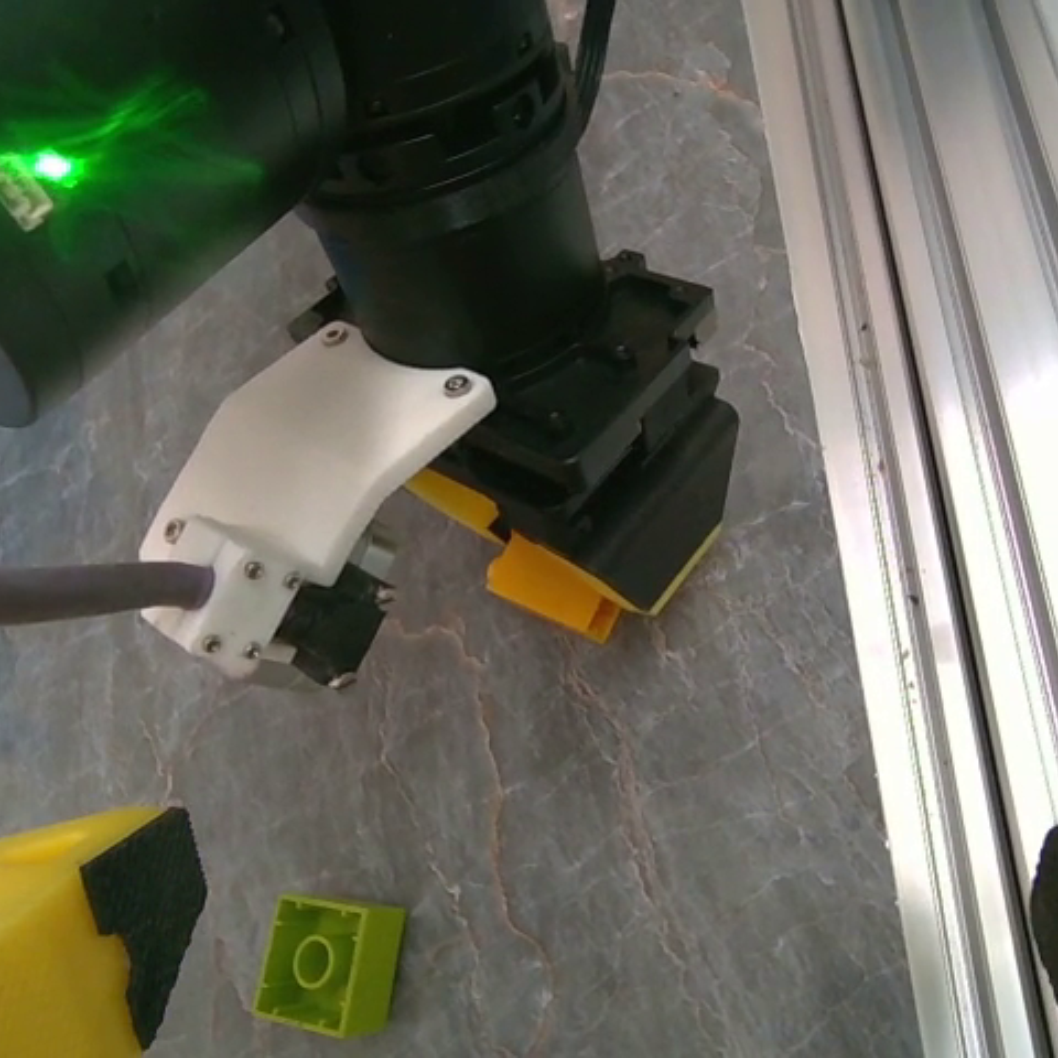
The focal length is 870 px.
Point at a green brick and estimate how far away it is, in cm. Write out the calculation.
Position in the image: (333, 962)
Edges: (265, 951), (394, 977)
Span in pixels = √((394 - 265)² + (977 - 951)²) = 132 px
Real span ≈ 3.7 cm
Distance = focal length · real span / span in pixels = 870 · 3.7 / 132 = 24.4 cm
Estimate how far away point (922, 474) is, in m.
0.248
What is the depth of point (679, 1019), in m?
0.219
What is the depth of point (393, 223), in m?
0.155
